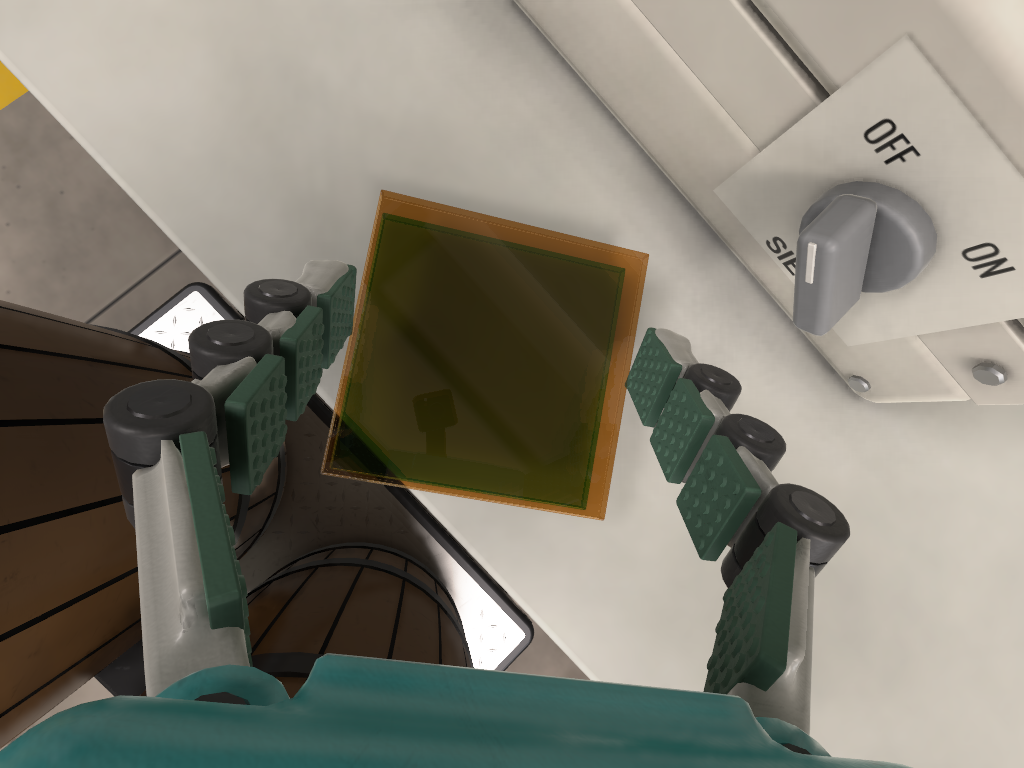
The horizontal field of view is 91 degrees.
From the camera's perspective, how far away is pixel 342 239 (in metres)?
0.180

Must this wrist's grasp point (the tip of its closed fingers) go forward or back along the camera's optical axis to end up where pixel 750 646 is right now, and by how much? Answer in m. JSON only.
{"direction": "back", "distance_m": 0.078}

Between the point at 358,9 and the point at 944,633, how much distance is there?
1.093 feet

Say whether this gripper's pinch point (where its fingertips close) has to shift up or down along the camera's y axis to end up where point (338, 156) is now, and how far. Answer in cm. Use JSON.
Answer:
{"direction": "up", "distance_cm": 7.0}

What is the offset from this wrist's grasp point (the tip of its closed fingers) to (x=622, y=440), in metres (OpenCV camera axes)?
(0.045, 0.032, 0.041)

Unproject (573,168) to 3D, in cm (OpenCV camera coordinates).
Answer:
(2.4, -8.2, 19.4)

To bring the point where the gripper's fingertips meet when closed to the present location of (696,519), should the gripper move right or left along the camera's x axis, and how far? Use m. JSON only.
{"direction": "right", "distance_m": 0.045}

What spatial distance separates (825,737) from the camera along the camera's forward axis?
0.642 ft

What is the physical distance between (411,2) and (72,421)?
13.99 inches

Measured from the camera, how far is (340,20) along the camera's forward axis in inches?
7.25

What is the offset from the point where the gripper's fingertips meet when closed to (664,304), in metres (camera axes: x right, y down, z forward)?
(0.062, -0.020, 0.047)

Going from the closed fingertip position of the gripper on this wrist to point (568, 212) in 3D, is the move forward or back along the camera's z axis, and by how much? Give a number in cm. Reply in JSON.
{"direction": "forward", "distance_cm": 4.3}

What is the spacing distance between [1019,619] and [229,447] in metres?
0.302

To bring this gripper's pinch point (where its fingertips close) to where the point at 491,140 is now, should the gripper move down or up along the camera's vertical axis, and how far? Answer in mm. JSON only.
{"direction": "up", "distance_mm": 80}

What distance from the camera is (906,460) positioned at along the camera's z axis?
0.682 ft

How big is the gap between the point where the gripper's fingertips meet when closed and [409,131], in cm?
9.5

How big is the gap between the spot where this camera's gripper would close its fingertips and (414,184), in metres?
0.078

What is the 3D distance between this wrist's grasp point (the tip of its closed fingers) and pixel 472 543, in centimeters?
7.5

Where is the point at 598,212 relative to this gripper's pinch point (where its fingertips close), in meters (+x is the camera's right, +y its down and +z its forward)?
(0.037, -0.055, 0.045)

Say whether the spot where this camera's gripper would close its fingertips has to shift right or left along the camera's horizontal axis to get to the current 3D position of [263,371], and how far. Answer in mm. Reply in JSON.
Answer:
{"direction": "left", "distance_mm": 43}
